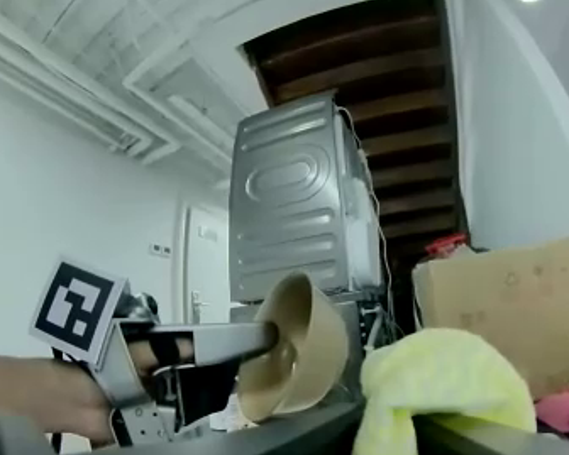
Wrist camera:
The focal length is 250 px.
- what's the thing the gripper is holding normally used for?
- holding food
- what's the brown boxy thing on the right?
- a cardboard box
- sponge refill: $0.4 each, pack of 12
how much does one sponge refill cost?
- one sponge refill costs $0.4.
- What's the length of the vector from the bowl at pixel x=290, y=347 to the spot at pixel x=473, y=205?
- Just about 213 centimeters.
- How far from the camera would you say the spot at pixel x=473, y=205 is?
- About 171 centimeters.
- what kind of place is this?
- it looks like a white-walled utility or storage area under some wooden stairs.
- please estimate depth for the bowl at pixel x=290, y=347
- The bowl at pixel x=290, y=347 sits about 23 centimeters away.
